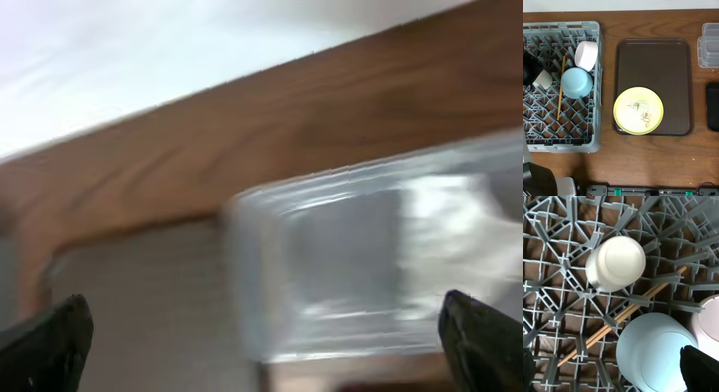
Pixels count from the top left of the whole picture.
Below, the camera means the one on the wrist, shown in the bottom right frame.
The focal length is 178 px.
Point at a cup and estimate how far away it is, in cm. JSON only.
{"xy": [615, 262], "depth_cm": 20.2}
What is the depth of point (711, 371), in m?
0.065
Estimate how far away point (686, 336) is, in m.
0.231
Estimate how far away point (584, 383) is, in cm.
29.4
